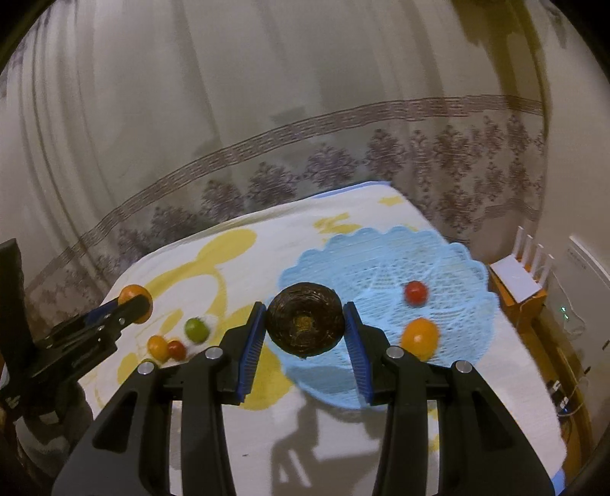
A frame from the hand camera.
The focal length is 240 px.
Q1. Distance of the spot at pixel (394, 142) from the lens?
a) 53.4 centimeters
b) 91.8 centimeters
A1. a

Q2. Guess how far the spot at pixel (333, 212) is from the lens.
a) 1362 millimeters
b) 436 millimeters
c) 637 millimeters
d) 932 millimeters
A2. b

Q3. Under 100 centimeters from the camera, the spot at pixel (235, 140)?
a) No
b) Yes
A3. b

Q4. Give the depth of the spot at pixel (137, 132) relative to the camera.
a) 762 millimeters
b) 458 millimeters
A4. b

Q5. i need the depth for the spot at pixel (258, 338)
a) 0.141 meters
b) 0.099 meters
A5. b

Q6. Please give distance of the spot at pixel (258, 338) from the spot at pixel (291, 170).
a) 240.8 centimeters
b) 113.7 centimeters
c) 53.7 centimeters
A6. c

